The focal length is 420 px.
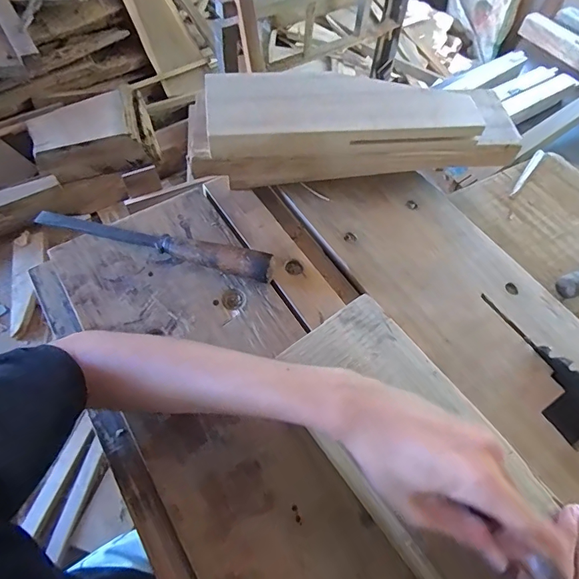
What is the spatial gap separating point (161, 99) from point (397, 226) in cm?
163.9

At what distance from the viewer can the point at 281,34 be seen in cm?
208.0

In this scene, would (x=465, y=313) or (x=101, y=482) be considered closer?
(x=465, y=313)

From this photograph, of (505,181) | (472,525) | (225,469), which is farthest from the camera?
(505,181)

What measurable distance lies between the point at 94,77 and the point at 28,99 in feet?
0.91

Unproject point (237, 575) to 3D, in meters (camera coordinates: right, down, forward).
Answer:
(-0.043, 0.237, 0.350)

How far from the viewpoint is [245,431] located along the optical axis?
0.41 meters

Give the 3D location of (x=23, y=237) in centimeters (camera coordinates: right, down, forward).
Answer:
(-96.6, -19.0, 153.2)

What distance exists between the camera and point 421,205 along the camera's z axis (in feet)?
1.89

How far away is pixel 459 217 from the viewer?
562mm

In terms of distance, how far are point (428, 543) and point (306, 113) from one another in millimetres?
452

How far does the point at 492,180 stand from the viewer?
2.123ft

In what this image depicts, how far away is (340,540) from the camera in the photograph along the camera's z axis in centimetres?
36.5

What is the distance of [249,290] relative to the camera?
0.50 metres

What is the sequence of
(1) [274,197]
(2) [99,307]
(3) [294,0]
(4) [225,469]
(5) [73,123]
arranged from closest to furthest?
(4) [225,469], (2) [99,307], (1) [274,197], (3) [294,0], (5) [73,123]

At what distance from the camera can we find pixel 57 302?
0.49 meters

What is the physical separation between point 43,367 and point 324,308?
0.28m

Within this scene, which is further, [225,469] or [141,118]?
[141,118]

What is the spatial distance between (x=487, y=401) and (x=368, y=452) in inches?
8.64

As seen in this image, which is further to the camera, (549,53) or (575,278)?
(549,53)

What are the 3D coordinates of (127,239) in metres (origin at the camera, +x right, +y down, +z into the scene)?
(-0.197, -0.061, 0.514)

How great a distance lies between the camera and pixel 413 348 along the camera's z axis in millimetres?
420

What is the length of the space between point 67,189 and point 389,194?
1390mm
